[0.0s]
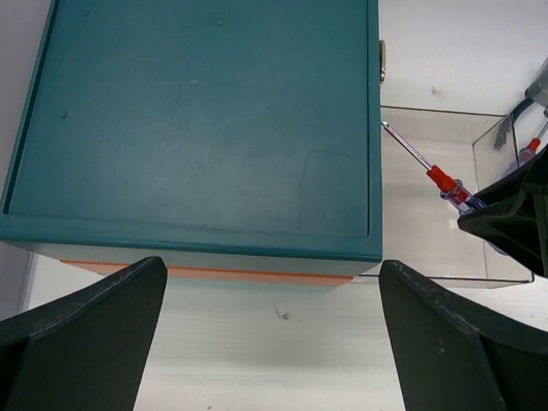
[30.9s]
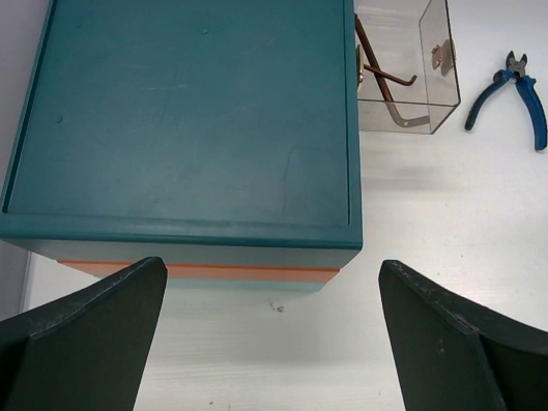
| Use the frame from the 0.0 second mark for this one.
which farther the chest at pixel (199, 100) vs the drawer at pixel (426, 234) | the drawer |
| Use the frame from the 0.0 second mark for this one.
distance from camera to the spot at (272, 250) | 9in |
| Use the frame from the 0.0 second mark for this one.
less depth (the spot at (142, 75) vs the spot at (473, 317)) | the spot at (473, 317) |
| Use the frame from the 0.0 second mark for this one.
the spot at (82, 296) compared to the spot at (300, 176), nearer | the spot at (82, 296) |
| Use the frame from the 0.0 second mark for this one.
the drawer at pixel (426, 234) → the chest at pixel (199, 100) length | 13in |
